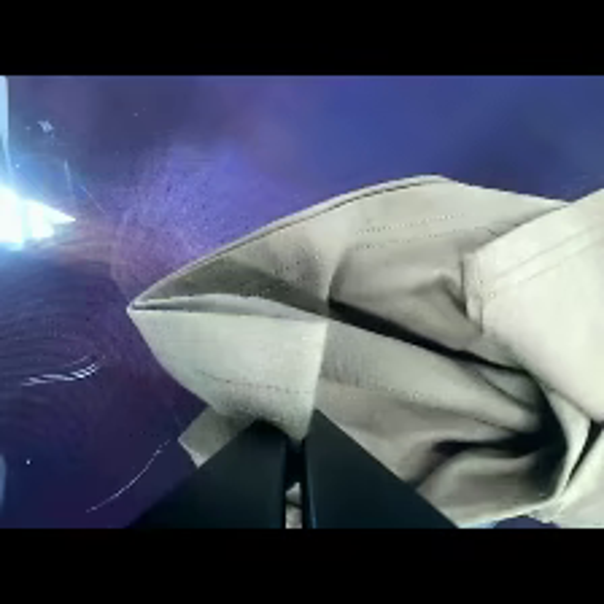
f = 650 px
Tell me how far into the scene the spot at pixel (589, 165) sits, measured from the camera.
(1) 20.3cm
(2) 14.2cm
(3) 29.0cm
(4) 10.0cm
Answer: (3)
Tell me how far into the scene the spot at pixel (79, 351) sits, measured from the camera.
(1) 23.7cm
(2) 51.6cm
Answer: (1)
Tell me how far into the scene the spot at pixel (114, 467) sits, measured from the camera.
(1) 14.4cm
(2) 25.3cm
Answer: (2)
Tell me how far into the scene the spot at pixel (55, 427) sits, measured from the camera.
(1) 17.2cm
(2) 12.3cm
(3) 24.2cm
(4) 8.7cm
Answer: (3)
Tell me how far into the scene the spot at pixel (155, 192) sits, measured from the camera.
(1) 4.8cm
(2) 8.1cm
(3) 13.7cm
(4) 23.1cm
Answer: (4)
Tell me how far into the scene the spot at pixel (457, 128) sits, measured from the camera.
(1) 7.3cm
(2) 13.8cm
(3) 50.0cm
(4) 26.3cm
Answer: (4)
